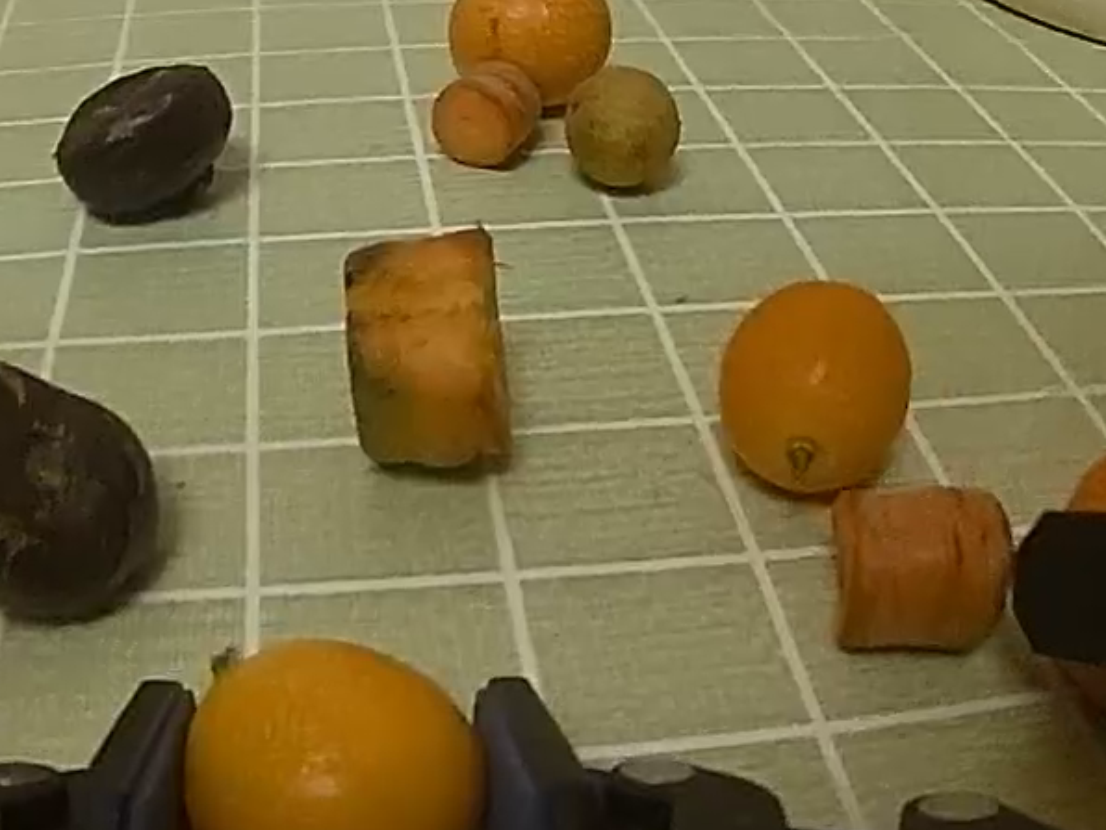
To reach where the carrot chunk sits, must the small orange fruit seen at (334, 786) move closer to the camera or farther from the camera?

Farther.

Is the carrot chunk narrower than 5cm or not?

Yes.

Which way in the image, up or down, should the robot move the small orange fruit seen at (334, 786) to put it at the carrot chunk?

Up.

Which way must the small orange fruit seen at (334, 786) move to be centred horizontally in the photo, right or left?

Right.

